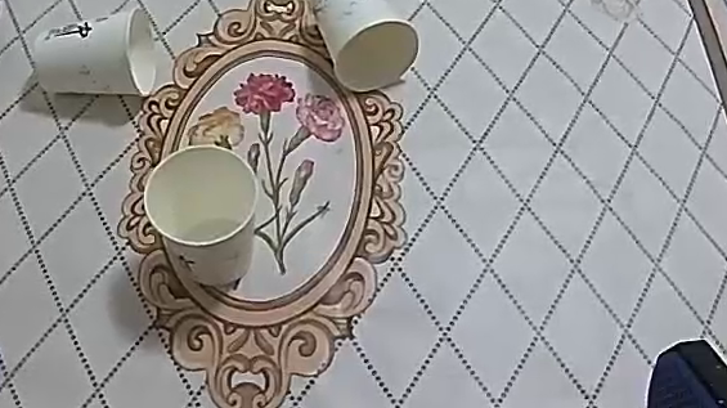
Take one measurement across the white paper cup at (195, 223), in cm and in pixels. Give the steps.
True span: about 7.0 cm
Endpoints: (161, 241), (258, 192)
Apparent span = sqrt((258 - 161)^2 + (241 - 192)^2) = 109 px
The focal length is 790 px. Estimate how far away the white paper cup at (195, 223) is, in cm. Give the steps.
Distance = focal length * true span / apparent span = 790 * 7.0 / 109 = 50.7 cm
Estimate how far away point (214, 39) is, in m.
0.69
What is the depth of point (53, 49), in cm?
62.1
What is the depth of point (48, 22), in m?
0.71
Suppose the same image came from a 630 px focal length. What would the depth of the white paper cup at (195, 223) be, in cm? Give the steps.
Distance = focal length * true span / apparent span = 630 * 7.0 / 109 = 40.5 cm
